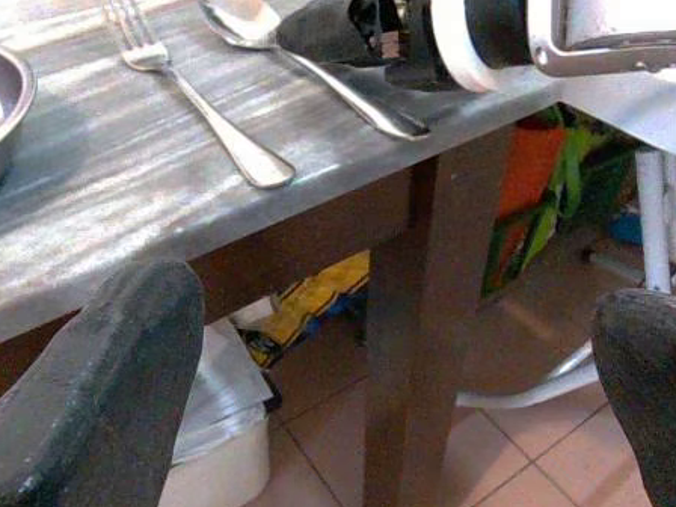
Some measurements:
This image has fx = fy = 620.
**Question:** Find the real distance, not the image one, between the surface at 225,80 and the surface at 645,17. Roughly is fine.
**Answer:** It's about 20 centimeters.

**Question:** Kindly provide the distance between the surface at 622,94 and the surface at 325,308. Roughly is fine.
**Answer:** About 57 centimeters apart.

**Question:** how far away is the surface at 225,80 from the camera in this shot
Roughly is fine.
**Answer:** The camera is 32 centimeters from the surface at 225,80.

**Question:** How far is the surface at 237,225 from me, looking through this camera? Roughly is fine.
**Answer:** Depth: 24 centimeters.

**Question:** Check whether the surface at 622,94 lies at a greater depth than the surface at 180,115. Reply YES or NO.
**Answer:** YES

**Question:** Tell me the distance from the viewpoint to the surface at 325,308. Roughly is fine.
**Answer:** Close to 87 centimeters.

**Question:** What's the camera depth reading for the surface at 121,97? Roughly is fine.
**Answer:** About 30 centimeters.

**Question:** how far away is the surface at 645,17 from the camera in this shot
Roughly is fine.
**Answer:** The depth is 19 centimeters.

